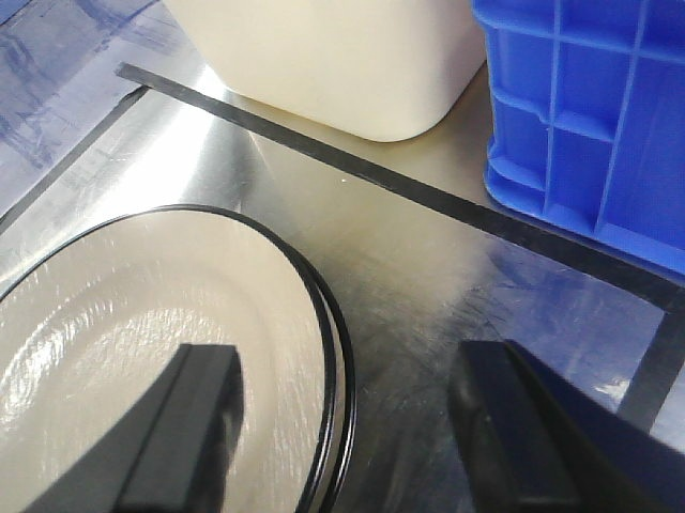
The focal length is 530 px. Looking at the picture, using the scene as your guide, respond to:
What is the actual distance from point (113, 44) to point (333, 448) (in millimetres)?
505

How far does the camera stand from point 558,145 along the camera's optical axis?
25.0cm

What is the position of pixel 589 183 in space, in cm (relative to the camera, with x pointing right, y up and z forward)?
(11.8, 2.7, 25.9)

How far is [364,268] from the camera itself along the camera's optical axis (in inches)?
12.62

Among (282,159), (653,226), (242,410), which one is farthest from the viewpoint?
(282,159)

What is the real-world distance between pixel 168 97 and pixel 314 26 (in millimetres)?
225

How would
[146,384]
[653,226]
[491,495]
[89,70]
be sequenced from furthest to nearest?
[89,70]
[146,384]
[653,226]
[491,495]

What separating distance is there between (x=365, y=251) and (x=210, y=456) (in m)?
0.250

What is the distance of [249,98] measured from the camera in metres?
0.445

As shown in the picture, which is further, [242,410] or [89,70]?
[89,70]

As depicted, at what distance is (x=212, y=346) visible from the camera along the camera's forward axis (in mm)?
103

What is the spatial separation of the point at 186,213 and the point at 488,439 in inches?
10.22

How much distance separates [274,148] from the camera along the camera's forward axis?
40.1 cm

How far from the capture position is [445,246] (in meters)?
0.316

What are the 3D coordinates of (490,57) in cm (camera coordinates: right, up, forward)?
(6.5, 8.2, 23.8)

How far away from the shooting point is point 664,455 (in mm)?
73

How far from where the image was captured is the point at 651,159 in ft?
0.739

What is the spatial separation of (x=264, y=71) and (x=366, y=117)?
8.9 cm

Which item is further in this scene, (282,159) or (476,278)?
(282,159)

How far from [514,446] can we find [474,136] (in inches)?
11.69

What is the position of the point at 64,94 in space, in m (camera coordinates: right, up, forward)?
(-0.282, 0.146, 0.533)

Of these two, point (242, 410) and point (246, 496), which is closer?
point (242, 410)

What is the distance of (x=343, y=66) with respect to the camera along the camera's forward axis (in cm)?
32.3
